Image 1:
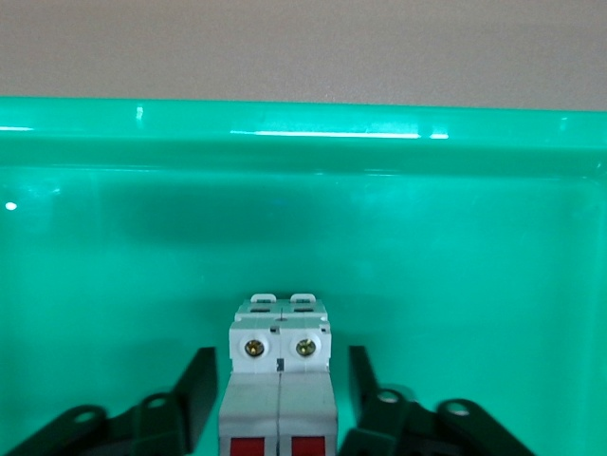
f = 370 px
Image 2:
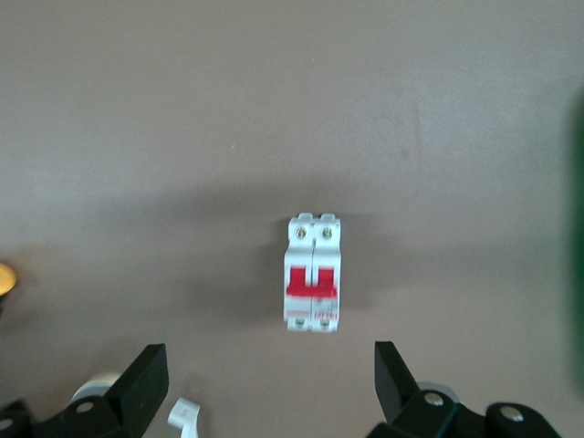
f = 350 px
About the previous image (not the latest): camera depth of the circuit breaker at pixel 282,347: 13 cm.
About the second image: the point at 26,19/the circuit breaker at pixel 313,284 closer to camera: The circuit breaker at pixel 313,284.
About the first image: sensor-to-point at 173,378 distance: 17 cm.
